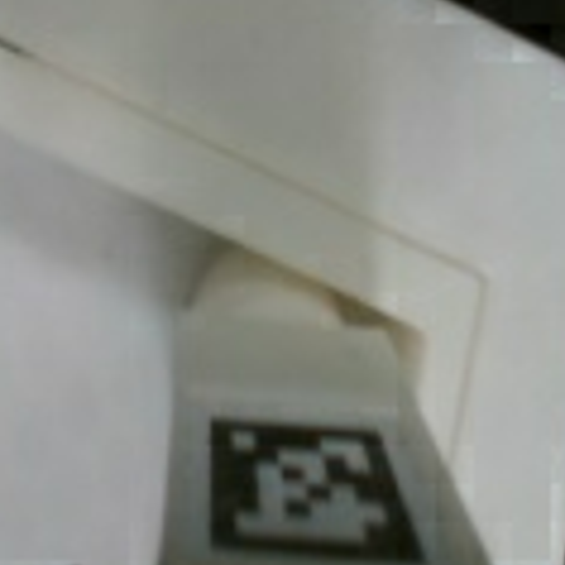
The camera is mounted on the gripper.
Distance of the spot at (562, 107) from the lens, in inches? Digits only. 4.5
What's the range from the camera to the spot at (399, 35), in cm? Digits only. 11.1
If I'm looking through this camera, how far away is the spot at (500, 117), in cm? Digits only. 11.4
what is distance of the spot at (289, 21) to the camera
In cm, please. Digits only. 10.9
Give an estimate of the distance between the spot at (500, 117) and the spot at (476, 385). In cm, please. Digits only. 2.3
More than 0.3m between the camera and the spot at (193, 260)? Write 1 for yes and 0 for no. 0
